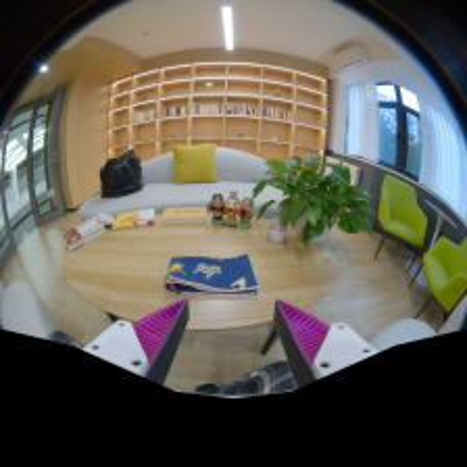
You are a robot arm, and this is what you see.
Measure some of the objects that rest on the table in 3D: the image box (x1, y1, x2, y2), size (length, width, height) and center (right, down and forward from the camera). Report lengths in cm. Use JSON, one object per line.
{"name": "magazine", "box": [165, 254, 259, 298], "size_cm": [24.1, 13.0, 3.7], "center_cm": [-6.1, 11.1, 49.7]}

